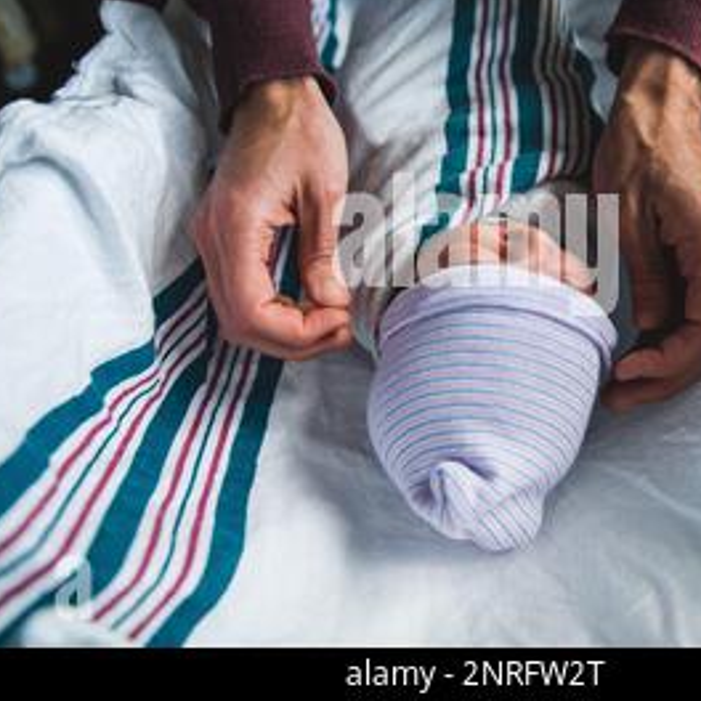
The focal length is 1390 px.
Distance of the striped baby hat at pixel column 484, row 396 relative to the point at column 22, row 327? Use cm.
23.1

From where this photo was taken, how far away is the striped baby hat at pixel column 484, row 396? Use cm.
70.3

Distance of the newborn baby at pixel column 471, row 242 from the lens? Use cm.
74.9

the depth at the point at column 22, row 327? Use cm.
68.5

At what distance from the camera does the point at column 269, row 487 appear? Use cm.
74.4

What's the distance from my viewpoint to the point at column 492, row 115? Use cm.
83.2

